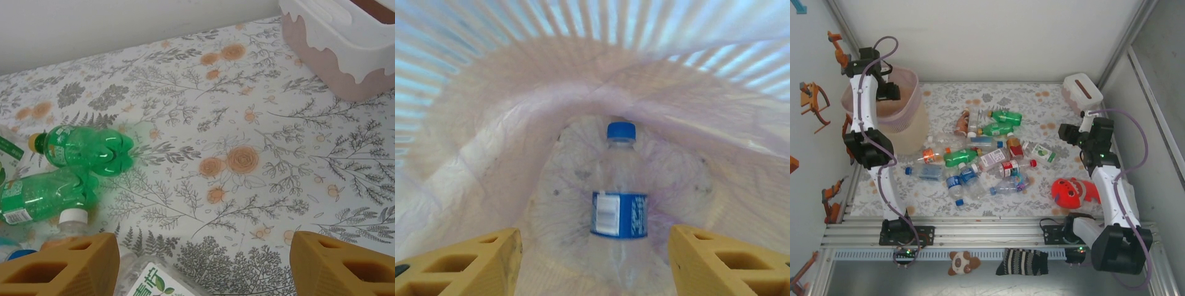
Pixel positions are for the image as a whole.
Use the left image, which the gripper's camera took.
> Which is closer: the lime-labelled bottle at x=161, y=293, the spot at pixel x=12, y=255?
the lime-labelled bottle at x=161, y=293
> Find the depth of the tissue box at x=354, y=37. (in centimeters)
27.8 centimeters
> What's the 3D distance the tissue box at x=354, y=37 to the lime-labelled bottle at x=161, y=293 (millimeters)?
317 millimeters
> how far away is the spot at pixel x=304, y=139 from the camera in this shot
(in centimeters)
32.8 centimeters
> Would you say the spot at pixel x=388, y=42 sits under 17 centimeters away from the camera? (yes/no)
no
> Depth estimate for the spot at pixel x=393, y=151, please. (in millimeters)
292 millimeters
